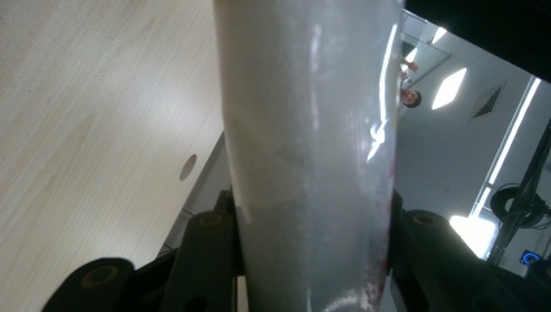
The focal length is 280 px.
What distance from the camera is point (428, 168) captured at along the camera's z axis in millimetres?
2545

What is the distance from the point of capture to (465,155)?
230.8 cm

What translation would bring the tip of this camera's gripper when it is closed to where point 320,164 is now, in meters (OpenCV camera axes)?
(0.001, -0.005, -0.050)

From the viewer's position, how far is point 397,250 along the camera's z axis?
75 mm

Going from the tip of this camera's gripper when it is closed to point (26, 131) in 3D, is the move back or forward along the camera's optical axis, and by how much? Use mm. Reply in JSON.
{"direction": "forward", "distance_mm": 53}

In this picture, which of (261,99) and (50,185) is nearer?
(261,99)

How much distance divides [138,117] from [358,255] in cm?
26.1

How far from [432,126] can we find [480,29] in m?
2.073

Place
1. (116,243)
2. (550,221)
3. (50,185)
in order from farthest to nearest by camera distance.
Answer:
1. (550,221)
2. (116,243)
3. (50,185)

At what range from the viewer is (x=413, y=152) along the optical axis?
2731mm

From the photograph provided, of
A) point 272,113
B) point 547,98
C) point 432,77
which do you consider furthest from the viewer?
point 432,77

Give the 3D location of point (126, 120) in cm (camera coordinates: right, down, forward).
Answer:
(-13.5, -3.2, 25.6)

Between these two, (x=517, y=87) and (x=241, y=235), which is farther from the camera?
(x=517, y=87)

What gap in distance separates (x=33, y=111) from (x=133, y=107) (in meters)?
0.095

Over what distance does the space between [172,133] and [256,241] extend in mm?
327

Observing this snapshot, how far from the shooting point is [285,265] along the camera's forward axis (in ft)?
0.221

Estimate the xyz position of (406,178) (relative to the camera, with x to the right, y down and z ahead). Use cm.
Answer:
(125.0, 21.8, 268.3)

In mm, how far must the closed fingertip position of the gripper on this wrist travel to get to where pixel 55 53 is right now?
156

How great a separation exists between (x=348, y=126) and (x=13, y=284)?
0.286m

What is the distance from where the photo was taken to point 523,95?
212.8 centimetres

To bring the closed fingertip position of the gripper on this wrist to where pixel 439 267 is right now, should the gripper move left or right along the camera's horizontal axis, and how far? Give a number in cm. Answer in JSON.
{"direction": "right", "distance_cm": 2.6}

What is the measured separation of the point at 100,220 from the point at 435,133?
9.494 ft

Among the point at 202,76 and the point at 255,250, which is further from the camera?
the point at 202,76

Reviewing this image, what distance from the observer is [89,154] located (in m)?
0.228

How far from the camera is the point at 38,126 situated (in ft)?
0.563

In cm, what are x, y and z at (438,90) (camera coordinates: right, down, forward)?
(162.7, -65.2, 279.1)

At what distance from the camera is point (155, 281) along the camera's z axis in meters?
0.068
